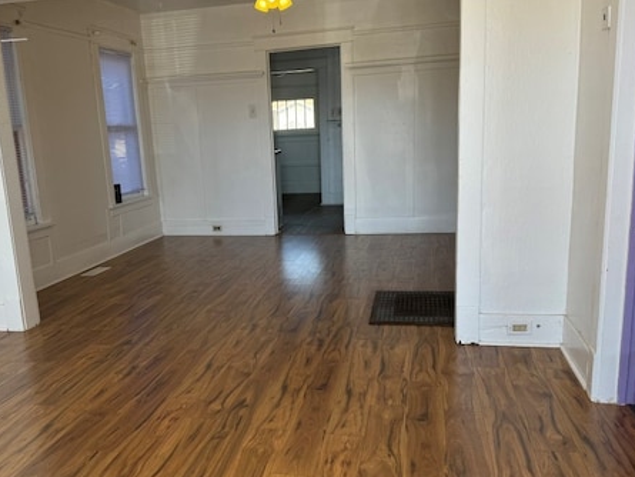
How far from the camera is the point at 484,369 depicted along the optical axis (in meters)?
3.27

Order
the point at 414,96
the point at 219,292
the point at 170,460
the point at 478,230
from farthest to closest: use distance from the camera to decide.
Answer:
the point at 414,96
the point at 219,292
the point at 478,230
the point at 170,460

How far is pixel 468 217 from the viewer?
351 cm

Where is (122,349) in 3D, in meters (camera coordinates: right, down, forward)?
(-1.24, 0.70, 3.67)

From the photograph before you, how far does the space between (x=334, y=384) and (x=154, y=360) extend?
3.68 ft

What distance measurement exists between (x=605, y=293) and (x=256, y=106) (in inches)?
211

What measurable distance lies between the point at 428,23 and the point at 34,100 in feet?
13.9

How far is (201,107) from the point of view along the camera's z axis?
24.4 feet

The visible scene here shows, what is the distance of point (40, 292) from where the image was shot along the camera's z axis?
16.7 ft

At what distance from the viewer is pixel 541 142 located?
339cm

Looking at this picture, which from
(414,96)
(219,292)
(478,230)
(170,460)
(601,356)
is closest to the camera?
(170,460)

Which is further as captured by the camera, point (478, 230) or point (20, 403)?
point (478, 230)

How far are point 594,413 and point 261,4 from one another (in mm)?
4036

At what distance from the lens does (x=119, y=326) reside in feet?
13.5

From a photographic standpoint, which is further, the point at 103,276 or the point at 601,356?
the point at 103,276

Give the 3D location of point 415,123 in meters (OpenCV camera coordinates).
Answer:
(1.12, -1.32, 7.11)

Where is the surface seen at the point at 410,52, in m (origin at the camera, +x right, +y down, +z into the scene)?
(1.02, -2.08, 6.95)

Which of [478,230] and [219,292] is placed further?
[219,292]

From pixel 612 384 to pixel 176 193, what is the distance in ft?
19.5

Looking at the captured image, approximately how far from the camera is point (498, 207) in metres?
3.47

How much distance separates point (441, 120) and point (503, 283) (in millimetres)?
3895

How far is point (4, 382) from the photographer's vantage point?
3.18m

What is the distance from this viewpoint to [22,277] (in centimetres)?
400
